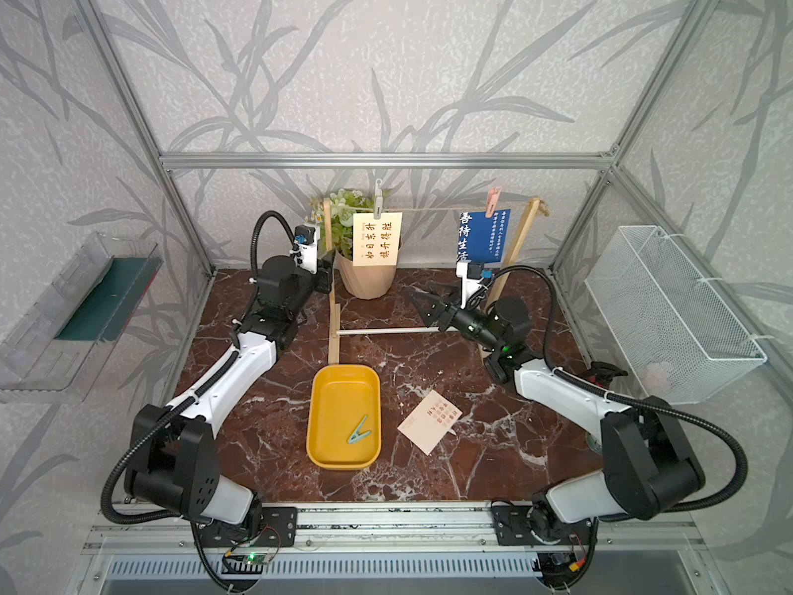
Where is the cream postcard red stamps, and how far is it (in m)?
(434, 416), 0.898 m
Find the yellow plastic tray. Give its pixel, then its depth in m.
(340, 397), 0.921 m
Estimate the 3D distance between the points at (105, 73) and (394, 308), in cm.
89.2
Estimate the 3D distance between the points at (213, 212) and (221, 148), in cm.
21.5
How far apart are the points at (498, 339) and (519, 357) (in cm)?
4.8
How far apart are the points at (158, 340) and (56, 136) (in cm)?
52.5
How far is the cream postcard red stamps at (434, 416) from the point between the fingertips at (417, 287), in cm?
34.4
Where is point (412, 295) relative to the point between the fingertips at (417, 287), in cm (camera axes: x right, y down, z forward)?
-1.4, 1.6, -4.0
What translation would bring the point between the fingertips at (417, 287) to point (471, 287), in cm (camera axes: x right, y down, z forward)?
9.4, 0.2, -7.2
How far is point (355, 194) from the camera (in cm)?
94.4
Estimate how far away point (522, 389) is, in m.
0.63
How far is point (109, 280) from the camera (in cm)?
75.2
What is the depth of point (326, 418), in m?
0.90
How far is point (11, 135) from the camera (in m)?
0.58
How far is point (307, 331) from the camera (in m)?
1.07
